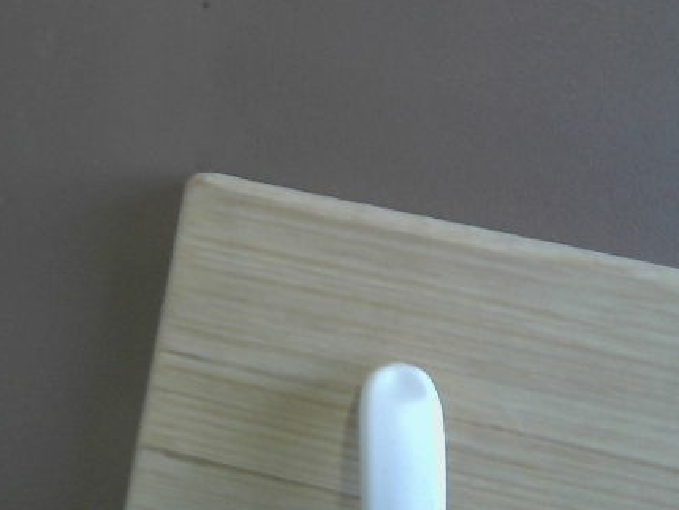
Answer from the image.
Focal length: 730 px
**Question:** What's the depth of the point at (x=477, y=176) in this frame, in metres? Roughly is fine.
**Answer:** 0.18 m

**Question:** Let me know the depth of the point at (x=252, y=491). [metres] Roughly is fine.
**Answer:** 0.17 m

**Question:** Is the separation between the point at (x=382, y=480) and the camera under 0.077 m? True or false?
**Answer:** False

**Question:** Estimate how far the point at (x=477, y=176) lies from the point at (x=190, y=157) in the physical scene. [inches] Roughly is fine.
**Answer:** 3 in

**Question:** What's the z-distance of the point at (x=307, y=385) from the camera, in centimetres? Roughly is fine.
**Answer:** 17 cm

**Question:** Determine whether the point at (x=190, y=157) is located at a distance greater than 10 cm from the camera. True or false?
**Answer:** True

